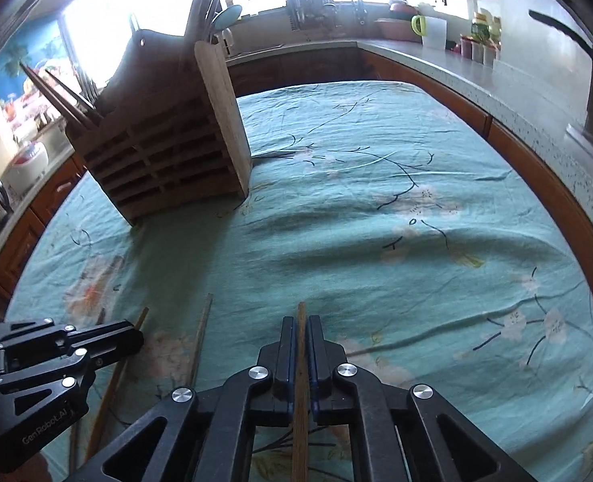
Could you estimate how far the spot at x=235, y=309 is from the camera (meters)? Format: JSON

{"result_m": 0.14}

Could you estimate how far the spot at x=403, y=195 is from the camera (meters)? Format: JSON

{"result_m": 0.18}

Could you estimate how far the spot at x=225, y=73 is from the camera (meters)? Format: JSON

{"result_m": 0.17}

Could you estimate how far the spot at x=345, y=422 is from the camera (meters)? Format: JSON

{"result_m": 0.06}

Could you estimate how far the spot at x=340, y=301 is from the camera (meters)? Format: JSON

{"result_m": 0.13}

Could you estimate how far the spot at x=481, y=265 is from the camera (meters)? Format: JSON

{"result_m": 0.12}

